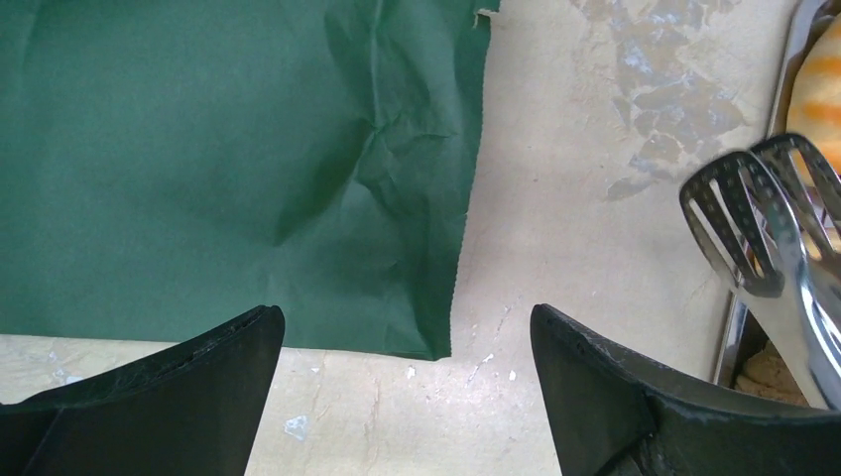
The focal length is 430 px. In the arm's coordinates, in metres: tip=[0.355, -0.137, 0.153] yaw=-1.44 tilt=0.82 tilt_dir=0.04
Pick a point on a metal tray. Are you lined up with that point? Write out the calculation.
Metal tray: pixel (798, 47)
Spot straight below the gripper: (398, 288)
Error right in the image ~ 0.280 m
Error up in the image ~ 0.159 m
Image right, in the arm's axes = (cos(yaw), sin(yaw)) = (cos(-1.44), sin(-1.44)) = (0.130, -0.991)
Image up, in the arm's axes = (-sin(yaw), cos(yaw)) = (0.991, 0.130)
Move = error right * image right + error up * image up = 0.280 * (0.130, -0.991) + 0.159 * (0.991, 0.130) = (0.194, -0.257) m
New position = tip + move = (0.355, -0.137) + (0.194, -0.257) = (0.549, -0.394) m
Length of the move = sqrt(0.194**2 + (-0.257)**2) = 0.322 m
Lined up (within 0.02 m)? 0.322 >= 0.02, so no
